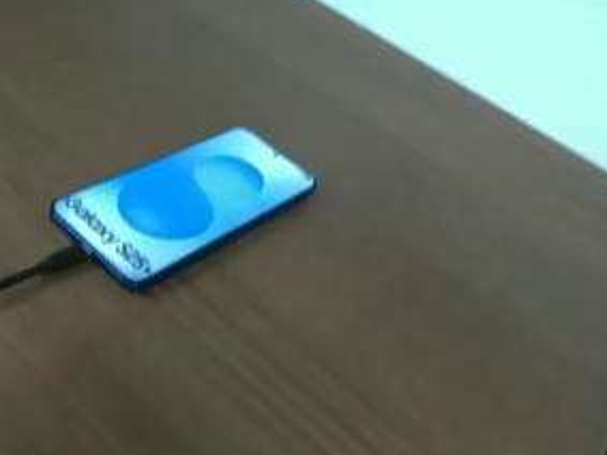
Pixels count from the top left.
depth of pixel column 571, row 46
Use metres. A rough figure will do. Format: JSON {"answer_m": 0.60}
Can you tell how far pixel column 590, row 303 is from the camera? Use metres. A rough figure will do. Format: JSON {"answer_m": 0.47}
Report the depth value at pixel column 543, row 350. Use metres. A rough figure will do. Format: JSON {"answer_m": 0.42}
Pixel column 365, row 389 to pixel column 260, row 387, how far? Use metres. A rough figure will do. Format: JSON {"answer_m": 0.06}
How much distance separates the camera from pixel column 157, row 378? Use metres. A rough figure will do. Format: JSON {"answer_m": 0.33}
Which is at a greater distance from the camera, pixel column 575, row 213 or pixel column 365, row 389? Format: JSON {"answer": "pixel column 575, row 213"}
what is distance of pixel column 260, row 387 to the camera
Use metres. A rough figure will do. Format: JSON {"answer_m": 0.35}
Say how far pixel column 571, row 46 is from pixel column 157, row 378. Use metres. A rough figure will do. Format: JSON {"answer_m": 0.47}
